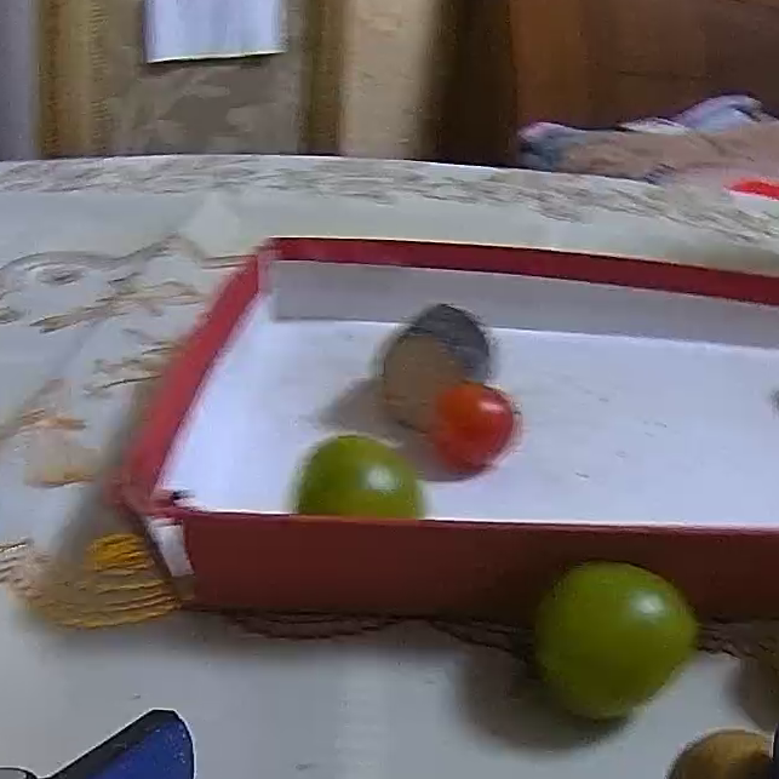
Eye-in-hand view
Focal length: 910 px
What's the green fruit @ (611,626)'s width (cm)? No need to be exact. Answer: Around 3 cm across.
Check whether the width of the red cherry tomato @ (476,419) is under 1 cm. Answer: No.
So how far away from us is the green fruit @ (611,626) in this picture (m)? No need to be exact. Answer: I'd estimate 0.18 m.
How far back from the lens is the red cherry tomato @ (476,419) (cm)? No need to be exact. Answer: About 27 cm from the camera.
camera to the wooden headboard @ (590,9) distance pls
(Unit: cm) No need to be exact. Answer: 125 cm, roughly.
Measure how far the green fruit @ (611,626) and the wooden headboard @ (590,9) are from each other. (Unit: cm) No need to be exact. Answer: 133 cm
